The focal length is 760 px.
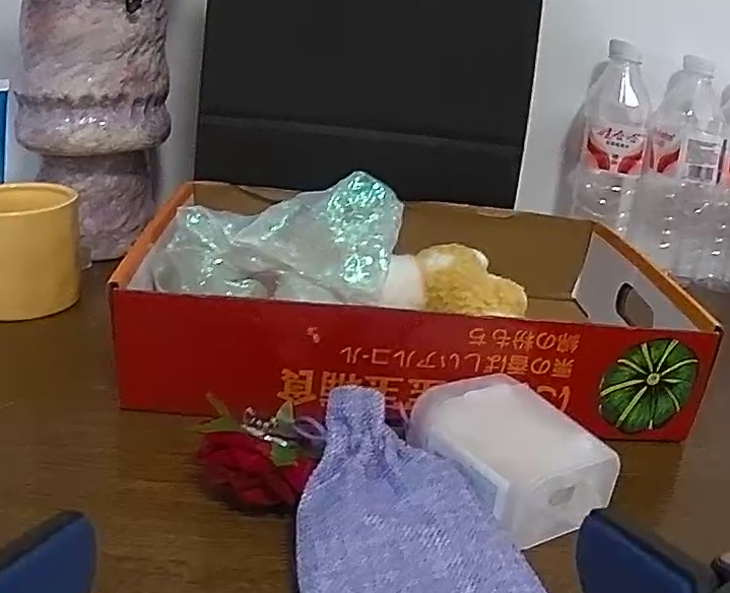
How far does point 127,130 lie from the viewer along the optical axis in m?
0.563

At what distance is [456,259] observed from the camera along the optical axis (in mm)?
493

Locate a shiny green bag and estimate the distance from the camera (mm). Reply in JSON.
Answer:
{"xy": [305, 248], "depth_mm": 409}

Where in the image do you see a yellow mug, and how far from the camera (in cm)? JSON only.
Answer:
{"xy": [5, 253], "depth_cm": 45.7}

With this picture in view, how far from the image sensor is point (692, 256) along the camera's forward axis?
2.293 ft

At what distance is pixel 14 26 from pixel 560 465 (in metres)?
0.616

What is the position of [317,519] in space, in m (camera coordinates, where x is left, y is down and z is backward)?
(0.018, 0.084, -0.279)

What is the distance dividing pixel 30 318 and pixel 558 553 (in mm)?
367

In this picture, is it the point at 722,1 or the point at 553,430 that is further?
the point at 722,1

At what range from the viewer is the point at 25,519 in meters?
0.290

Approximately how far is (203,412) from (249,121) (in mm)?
258

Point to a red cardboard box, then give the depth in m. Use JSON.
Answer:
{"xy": [406, 375], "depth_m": 0.381}

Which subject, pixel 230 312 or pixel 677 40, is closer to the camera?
pixel 230 312

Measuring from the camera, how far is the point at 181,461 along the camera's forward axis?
347 millimetres

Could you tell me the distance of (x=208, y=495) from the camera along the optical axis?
1.070ft

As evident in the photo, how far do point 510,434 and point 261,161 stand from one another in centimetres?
32.6

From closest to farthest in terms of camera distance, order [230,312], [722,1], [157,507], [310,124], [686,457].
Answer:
[157,507] → [230,312] → [686,457] → [310,124] → [722,1]

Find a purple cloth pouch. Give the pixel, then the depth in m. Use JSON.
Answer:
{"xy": [411, 563], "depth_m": 0.262}

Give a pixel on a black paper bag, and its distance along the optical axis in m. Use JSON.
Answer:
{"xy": [371, 29], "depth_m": 0.541}

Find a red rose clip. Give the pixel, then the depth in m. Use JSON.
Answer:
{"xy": [249, 471], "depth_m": 0.298}

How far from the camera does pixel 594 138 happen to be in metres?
0.649

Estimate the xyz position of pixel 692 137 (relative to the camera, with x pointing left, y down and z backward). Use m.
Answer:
(-0.304, -0.149, -0.650)

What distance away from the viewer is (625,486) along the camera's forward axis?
1.191ft
